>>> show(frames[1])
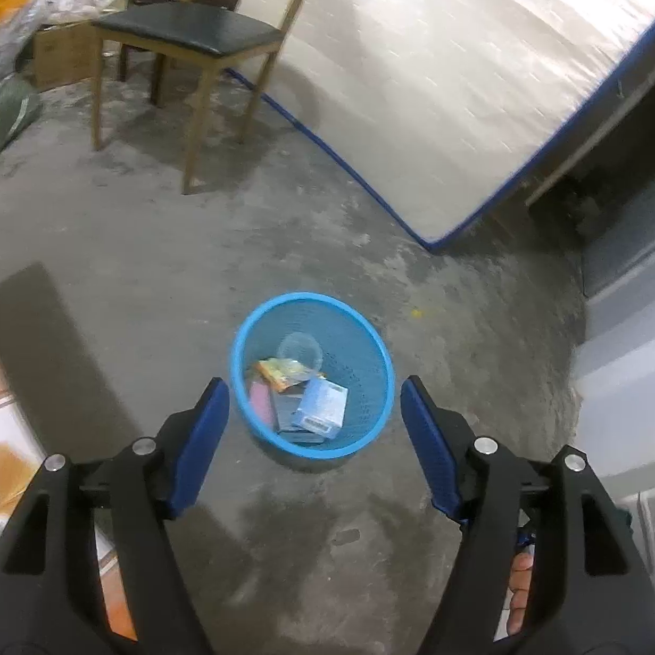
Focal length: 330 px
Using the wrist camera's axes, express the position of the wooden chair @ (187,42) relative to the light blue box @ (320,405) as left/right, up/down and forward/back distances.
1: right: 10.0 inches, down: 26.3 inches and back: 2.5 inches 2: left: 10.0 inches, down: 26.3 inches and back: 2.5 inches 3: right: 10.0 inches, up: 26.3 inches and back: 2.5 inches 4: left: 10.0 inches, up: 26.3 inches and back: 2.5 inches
4
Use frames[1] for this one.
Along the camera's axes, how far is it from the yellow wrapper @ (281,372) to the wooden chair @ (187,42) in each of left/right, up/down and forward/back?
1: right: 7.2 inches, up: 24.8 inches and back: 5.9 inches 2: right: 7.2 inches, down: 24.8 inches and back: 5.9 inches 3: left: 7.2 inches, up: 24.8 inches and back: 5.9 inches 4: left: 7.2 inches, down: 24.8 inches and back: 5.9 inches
3
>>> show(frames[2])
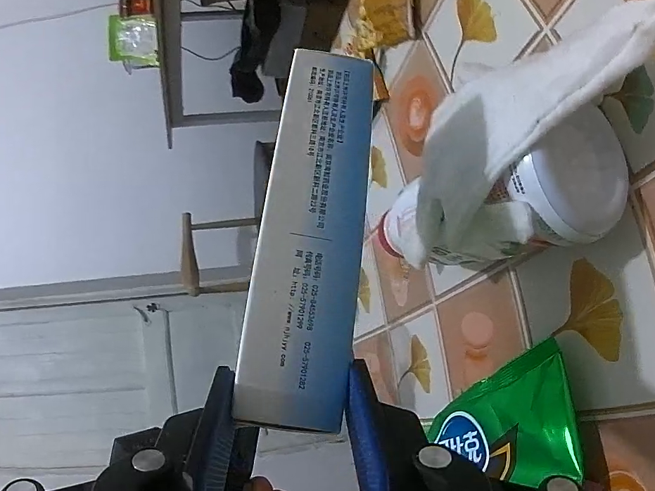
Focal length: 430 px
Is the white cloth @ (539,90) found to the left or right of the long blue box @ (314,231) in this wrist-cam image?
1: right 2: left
1
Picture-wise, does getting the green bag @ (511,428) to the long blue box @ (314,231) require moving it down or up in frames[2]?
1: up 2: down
1
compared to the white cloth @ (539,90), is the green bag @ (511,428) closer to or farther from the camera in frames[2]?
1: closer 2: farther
2
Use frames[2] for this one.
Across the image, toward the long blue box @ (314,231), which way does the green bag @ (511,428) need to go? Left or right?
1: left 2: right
1
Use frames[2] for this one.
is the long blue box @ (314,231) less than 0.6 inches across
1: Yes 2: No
2
